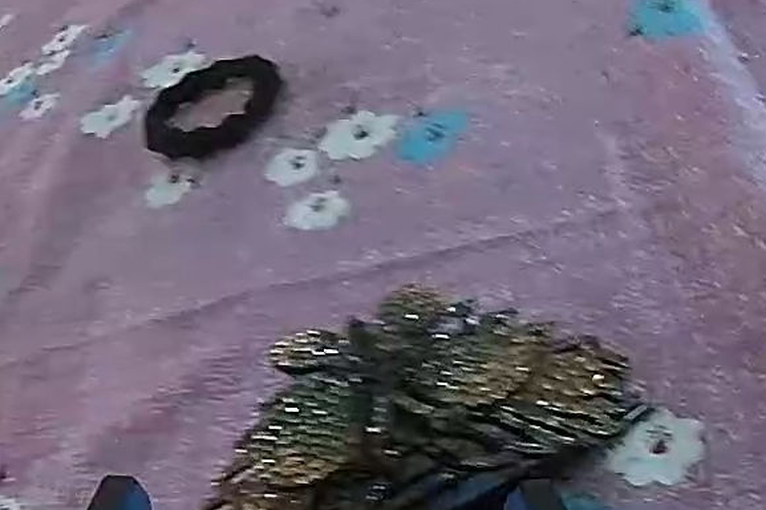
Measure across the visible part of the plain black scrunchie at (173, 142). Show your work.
Physical size ≈ 5.8 cm
Opposite edges: (144, 139), (282, 79)
Size in the image = sqrt((282 - 144)^2 + (139 - 79)^2) = 150 px
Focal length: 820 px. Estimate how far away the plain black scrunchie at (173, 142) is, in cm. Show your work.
Depth = focal length * physical size / size in the image = 820 * 5.8 / 150 = 31.7 cm
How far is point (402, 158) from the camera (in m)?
0.25
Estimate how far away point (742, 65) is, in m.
0.22
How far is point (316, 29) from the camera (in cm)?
32.0
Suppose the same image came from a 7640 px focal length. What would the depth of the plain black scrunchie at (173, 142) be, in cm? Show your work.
Depth = focal length * physical size / size in the image = 7640 * 5.8 / 150 = 295.4 cm
